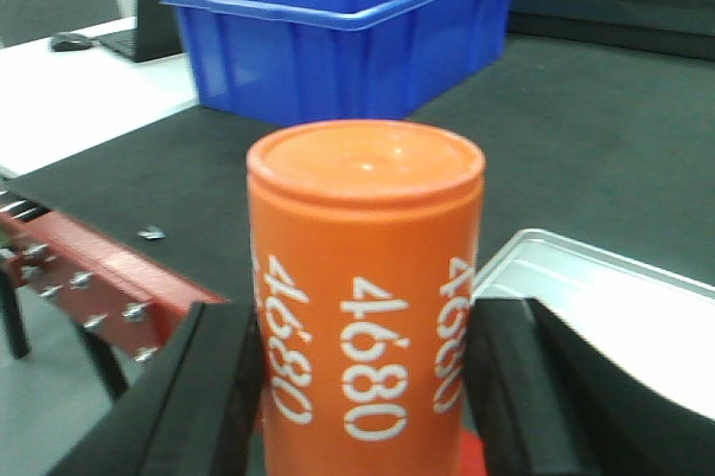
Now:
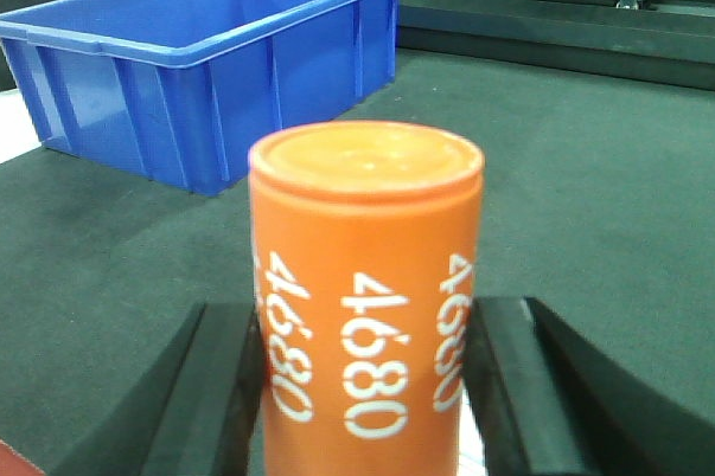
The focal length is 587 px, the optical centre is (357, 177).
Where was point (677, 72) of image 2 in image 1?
out of view
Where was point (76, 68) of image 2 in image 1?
[245, 34]
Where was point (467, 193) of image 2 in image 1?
moved
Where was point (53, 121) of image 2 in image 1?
[218, 80]
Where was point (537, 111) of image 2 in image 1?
[641, 87]
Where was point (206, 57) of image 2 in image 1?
[371, 23]
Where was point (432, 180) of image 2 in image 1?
moved
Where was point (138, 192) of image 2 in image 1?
hidden
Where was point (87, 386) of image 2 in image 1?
hidden
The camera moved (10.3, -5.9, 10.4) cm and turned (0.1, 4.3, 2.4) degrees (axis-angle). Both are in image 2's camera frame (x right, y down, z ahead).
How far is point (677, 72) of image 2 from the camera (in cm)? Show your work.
In image 1: out of view, so can't triangulate
Depth ≈ 84.3 cm
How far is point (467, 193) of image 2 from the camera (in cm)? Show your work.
In image 1: it moved, so can't triangulate
Depth ≈ 9.6 cm
